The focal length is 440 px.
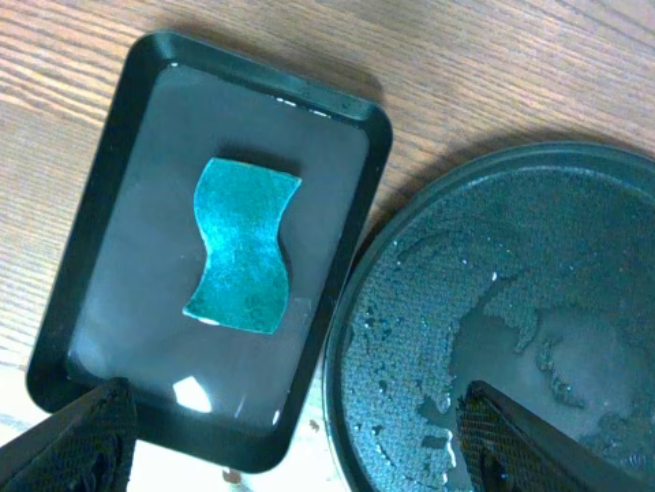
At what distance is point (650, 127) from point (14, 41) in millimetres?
497

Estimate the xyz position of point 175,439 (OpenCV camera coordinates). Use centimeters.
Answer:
(-11.1, 14.0, 31.3)

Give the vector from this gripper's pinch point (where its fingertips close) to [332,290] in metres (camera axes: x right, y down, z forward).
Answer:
(0.010, 0.000, 0.241)

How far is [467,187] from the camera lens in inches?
13.83

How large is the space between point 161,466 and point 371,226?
0.249 metres

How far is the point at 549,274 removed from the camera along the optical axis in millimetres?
364

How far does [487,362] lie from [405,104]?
213 mm

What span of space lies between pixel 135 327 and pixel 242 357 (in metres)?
0.084

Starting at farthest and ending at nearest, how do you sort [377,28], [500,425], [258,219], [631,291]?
[631,291], [377,28], [258,219], [500,425]

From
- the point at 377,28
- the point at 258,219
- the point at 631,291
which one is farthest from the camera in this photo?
the point at 631,291

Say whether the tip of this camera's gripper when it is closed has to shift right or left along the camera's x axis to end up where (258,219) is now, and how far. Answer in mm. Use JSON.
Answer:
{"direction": "left", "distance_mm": 41}

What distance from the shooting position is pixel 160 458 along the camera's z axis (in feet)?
1.100

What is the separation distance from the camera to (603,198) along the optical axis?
365 mm

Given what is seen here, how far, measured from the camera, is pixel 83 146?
319 mm

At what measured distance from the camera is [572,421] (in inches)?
14.57

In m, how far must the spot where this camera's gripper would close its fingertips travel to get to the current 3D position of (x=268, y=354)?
0.254

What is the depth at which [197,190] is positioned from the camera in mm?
305

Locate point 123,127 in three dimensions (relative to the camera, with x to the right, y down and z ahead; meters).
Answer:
(-0.146, -0.084, 0.307)

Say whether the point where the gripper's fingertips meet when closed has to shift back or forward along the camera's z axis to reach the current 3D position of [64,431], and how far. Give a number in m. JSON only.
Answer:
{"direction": "back", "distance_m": 0.027}

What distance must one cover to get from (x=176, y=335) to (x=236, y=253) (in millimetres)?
86

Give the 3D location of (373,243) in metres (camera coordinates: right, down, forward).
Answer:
(0.033, -0.002, 0.329)

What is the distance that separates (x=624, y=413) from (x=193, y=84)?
1.414ft

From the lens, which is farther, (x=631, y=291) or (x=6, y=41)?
(x=631, y=291)

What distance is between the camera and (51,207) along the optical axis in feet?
1.042

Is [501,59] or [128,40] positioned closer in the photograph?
[128,40]

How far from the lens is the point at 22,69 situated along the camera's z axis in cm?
31.1
